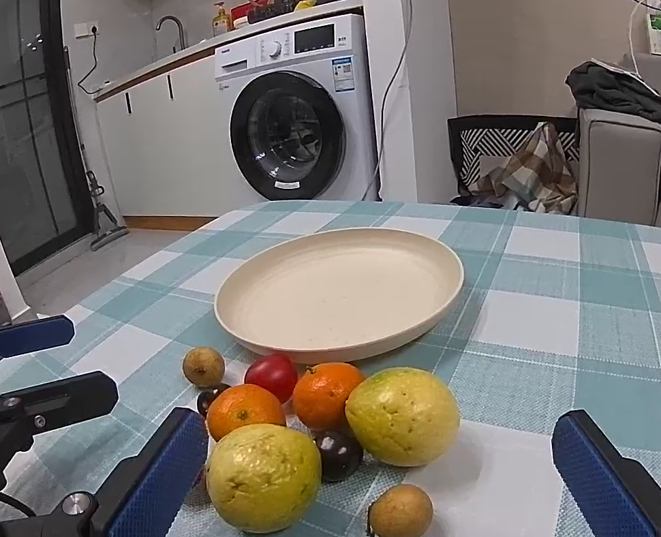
Q: which one is more distant the longan @ (400, 514) or pixel (470, 208)
A: pixel (470, 208)
Q: So how far away from us is pixel (459, 145) in this picture (centimeters)?
A: 158.3
Q: Along the viewing direction, how far away is the yellow-green guava @ (264, 486) (centimeters)?
A: 14.6
Q: What depth does the camera see pixel (446, 331) at (centimeters)?
A: 28.3
Q: please estimate depth for pixel (219, 54)
Report lengths in centimeters.
A: 139.1
